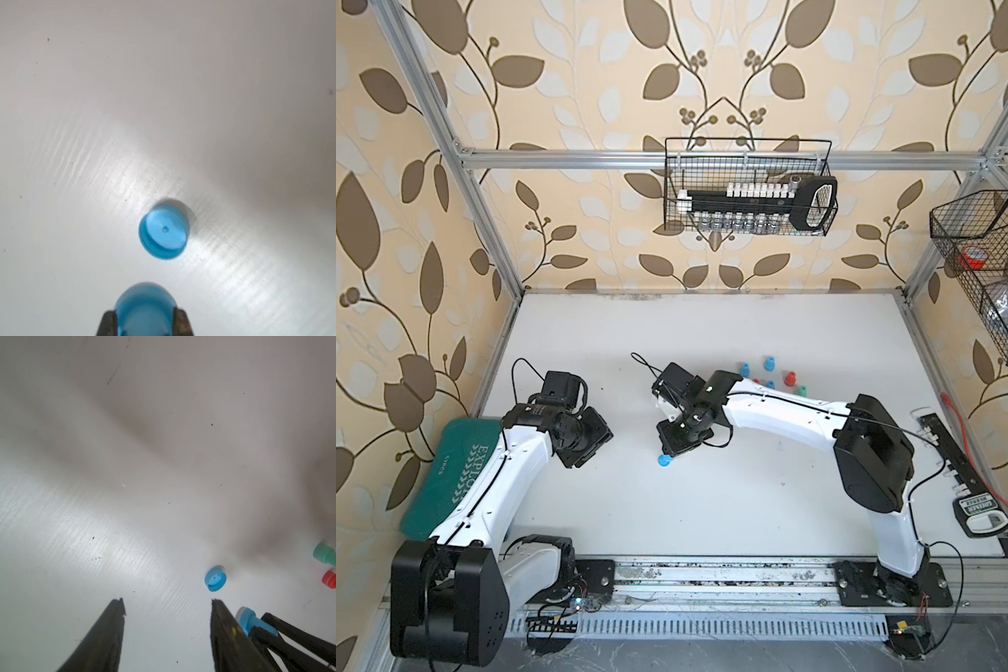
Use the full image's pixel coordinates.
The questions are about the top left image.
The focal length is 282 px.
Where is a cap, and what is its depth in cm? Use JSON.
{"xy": [164, 234], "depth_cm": 14.7}
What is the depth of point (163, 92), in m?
0.133
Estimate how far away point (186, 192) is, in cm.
14.0
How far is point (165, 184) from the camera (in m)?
0.143
